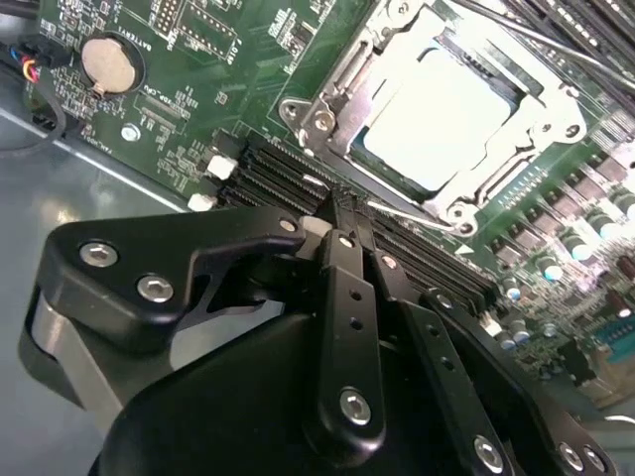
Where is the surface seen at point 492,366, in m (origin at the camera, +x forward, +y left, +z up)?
(0.097, -0.044, -0.032)

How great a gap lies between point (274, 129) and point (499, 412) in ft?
0.41

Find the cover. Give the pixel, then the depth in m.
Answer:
[438, 99], 0.140 m

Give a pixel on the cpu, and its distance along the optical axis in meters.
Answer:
(431, 119), 0.145 meters

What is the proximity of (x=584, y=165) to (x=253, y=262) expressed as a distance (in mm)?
140

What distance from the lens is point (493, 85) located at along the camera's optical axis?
0.14 m

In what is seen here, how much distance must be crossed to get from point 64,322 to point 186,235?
28 millimetres

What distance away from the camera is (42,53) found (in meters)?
0.14

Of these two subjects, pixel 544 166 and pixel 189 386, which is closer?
pixel 189 386

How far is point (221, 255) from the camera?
0.09 m

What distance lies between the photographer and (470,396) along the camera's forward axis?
0.08 metres

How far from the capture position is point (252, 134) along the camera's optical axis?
15.9 centimetres

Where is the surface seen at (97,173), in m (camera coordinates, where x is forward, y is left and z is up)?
(0.166, 0.092, 0.027)

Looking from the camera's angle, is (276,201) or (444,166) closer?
(444,166)

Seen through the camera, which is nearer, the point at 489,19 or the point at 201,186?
the point at 489,19

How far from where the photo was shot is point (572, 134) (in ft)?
0.49

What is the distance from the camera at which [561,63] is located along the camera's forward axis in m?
0.14

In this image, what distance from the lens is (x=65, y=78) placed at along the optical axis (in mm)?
155
